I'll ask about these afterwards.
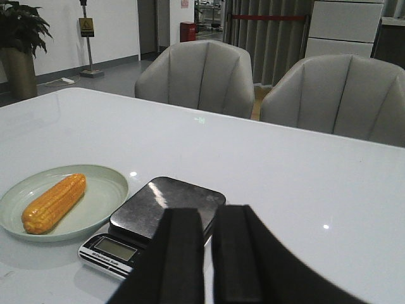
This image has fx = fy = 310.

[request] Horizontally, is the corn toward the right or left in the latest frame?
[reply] left
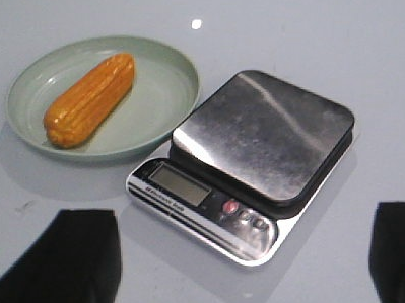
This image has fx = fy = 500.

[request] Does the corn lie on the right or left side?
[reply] left
